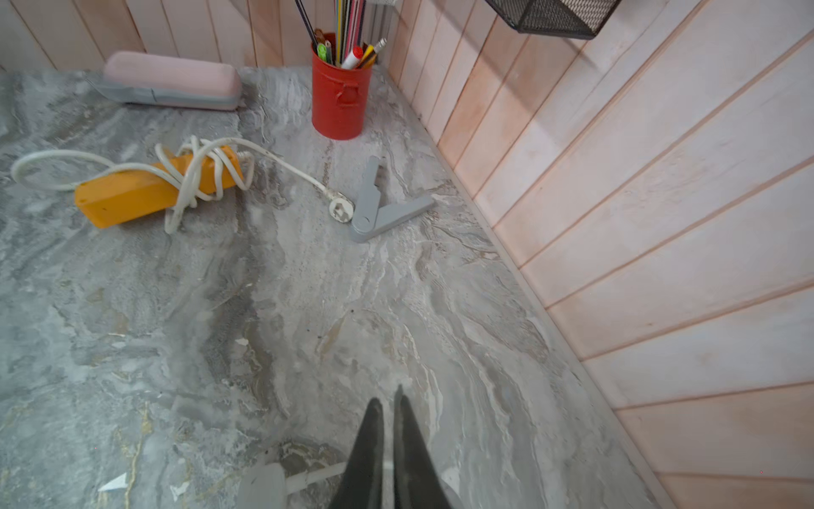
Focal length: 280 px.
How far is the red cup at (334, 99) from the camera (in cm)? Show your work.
True size ≈ 10.6 cm
Endpoints: (329, 137), (340, 68)
Size in the image = √((340 - 329)² + (137 - 68)²) = 70 px
Depth = focal length × true size / size in the image = 280 × 10.6 / 70 = 42.4 cm
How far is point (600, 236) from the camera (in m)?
0.352
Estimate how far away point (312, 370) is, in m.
0.308
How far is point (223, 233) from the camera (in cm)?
36.3
